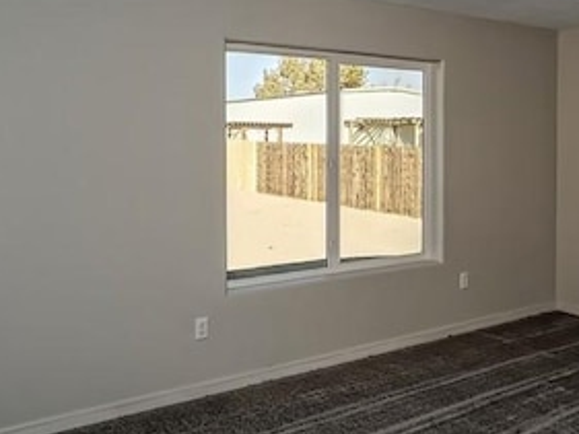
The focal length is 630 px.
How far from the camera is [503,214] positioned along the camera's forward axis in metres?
5.05

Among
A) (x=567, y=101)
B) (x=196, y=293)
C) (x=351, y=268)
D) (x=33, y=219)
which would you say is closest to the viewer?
(x=33, y=219)

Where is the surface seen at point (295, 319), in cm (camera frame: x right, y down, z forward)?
(4, 64, 398)

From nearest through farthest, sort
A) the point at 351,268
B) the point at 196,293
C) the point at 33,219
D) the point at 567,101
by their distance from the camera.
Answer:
the point at 33,219, the point at 196,293, the point at 351,268, the point at 567,101

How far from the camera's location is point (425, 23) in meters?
4.43

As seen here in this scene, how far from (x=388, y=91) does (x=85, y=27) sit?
2205mm

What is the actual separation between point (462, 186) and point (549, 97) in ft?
4.17

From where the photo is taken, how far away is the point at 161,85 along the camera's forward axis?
3.34m

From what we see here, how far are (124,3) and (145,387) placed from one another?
6.70 ft

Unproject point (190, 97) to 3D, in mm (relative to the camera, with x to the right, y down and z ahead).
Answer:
(-549, -666, 3449)

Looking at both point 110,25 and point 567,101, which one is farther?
point 567,101

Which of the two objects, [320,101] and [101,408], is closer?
[101,408]

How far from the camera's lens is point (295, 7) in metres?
3.80

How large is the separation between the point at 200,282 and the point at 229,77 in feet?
3.97

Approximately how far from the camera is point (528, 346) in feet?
14.7

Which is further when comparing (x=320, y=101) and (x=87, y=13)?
(x=320, y=101)

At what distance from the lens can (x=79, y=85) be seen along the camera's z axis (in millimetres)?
3091

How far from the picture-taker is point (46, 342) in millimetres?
3107

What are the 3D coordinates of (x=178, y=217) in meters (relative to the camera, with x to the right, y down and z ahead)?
(-0.62, 0.00, 3.46)

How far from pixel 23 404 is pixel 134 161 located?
1.31 metres

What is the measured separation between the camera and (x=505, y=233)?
16.6 feet

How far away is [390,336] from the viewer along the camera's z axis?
445 centimetres

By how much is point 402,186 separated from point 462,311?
110 centimetres
